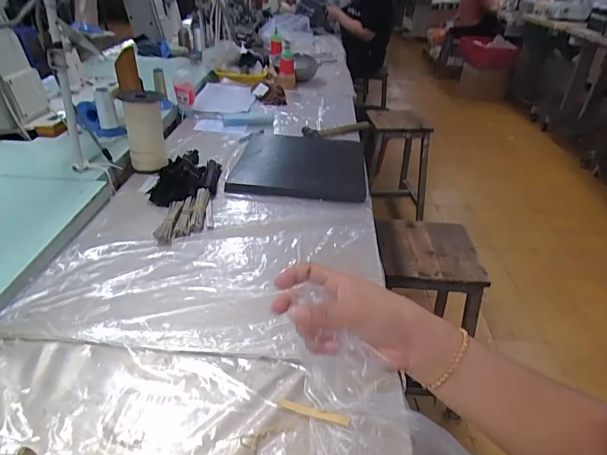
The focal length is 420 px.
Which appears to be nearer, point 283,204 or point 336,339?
point 336,339

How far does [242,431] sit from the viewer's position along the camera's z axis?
0.445 metres

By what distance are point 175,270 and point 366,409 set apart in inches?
14.08

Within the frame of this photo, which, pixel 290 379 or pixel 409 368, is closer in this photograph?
pixel 409 368

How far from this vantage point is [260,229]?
2.523ft

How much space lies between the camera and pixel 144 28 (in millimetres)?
1700

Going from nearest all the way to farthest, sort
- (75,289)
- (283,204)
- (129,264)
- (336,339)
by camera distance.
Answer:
1. (336,339)
2. (75,289)
3. (129,264)
4. (283,204)

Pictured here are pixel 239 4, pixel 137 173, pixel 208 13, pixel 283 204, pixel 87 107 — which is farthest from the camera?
pixel 239 4

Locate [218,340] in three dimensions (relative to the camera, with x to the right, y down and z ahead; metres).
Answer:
(-0.111, 0.147, 0.541)

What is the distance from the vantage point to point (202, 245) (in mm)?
715

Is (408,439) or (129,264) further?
(129,264)

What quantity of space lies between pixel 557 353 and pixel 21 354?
1.600 meters

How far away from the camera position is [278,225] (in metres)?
0.773

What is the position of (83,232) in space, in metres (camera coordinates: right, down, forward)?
(-0.375, 0.008, 0.713)

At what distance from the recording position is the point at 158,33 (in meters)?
1.714

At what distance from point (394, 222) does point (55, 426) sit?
0.924m

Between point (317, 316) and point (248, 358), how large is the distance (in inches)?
8.90

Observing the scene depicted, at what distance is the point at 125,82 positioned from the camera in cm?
99.2

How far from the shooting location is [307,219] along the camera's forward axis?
0.786m

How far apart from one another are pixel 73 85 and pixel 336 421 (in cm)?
125.0

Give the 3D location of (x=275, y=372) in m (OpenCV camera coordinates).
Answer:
(-0.034, 0.180, 0.518)

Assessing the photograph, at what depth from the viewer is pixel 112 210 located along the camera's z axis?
79.3cm

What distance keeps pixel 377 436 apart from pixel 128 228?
547mm
